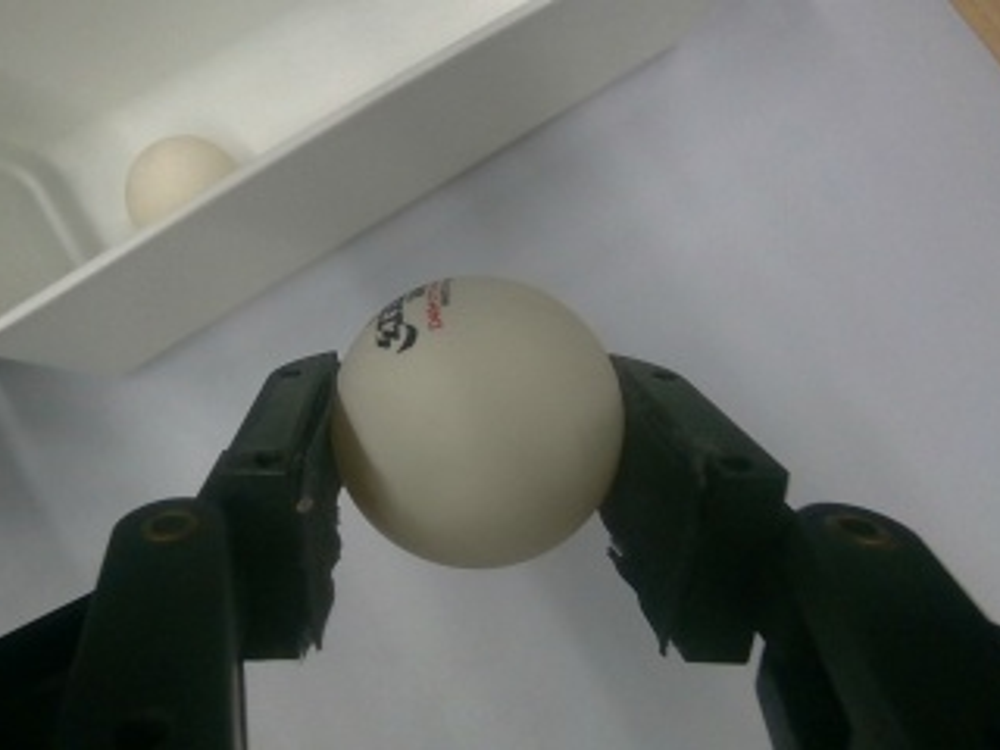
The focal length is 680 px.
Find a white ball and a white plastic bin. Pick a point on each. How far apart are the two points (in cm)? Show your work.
White ball: at (185, 164), depth: about 21.5 cm
White plastic bin: at (1, 101), depth: about 21.6 cm
Gap across the image: about 6.3 cm
Depth gap = 21.6 - 21.5 = 0.1 cm
Distance = sqrt(gap across the image^2 + depth gap^2) = sqrt(6.3^2 + 0.1^2) = 6.3 cm
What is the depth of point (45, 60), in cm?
21.1
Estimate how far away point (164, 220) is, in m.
0.152
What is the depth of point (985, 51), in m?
0.268
